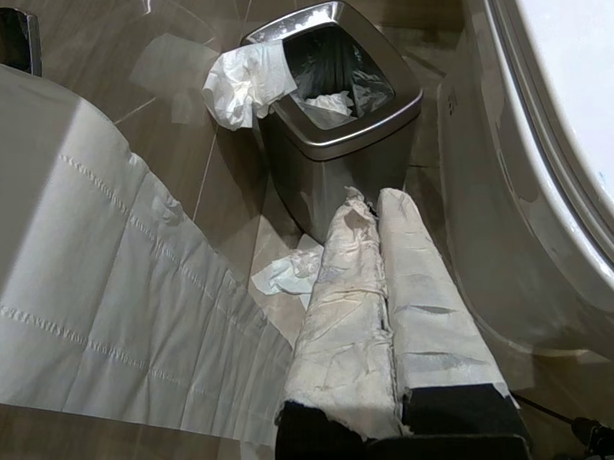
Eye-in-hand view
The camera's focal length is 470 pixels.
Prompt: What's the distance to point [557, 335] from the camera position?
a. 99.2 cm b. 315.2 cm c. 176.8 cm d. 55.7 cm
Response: d. 55.7 cm

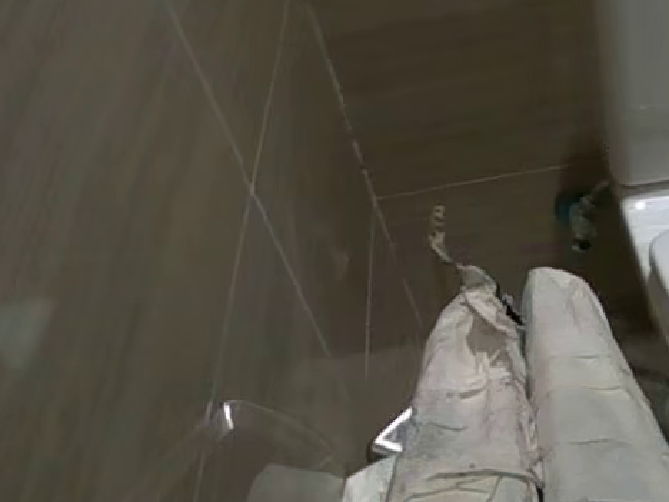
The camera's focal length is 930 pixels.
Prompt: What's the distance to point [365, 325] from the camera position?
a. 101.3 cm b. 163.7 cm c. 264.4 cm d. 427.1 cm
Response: a. 101.3 cm

